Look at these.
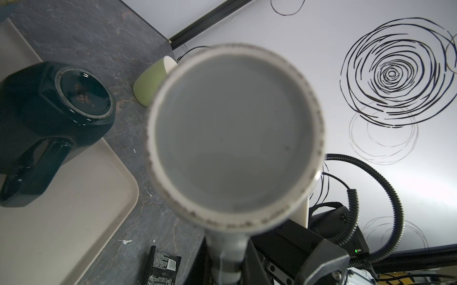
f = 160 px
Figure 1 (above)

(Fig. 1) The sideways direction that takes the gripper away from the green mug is right.
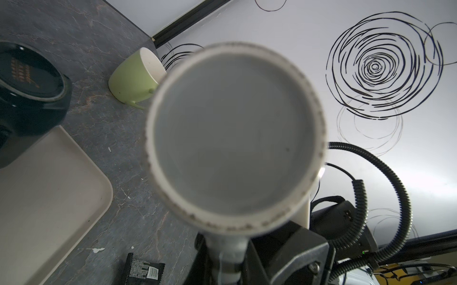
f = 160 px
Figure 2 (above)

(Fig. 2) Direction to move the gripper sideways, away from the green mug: right.
